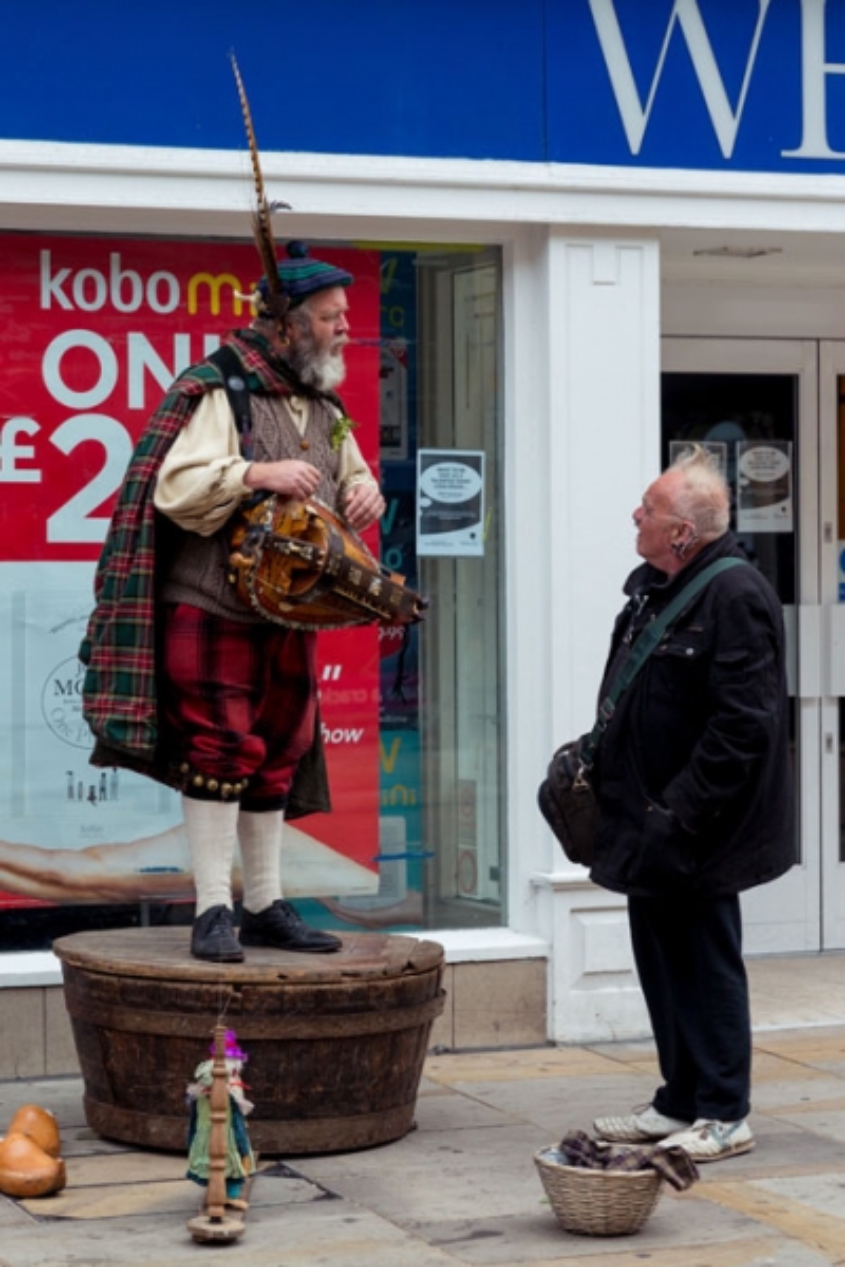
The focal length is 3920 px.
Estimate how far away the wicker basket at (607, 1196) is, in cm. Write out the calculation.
Endpoints: (534, 1161), (663, 1192)
Physical span ≈ 30.6 cm
Span in pixels = √((663 - 534)² + (1192 - 1161)²) = 133 px
Distance = focal length × physical span / span in pixels = 3920 × 30.6 / 133 = 901.9 cm
